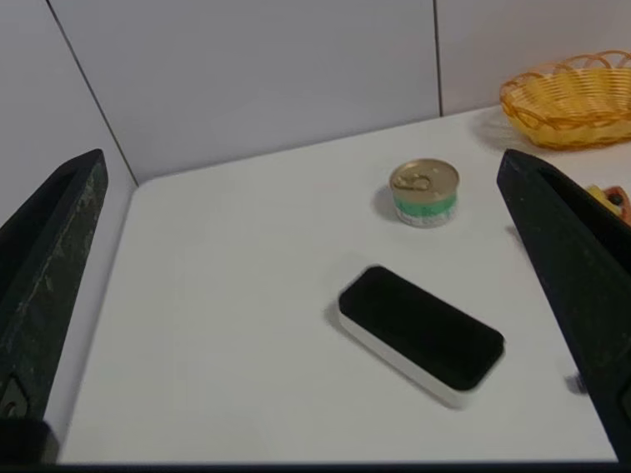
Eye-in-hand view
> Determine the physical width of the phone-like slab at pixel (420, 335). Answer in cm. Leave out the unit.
6.3
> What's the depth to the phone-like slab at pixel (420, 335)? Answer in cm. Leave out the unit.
39.3
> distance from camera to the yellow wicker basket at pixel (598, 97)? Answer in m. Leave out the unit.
0.560
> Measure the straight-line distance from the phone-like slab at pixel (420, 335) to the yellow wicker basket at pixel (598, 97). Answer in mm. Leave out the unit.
354
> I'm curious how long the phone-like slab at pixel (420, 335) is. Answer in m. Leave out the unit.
0.122
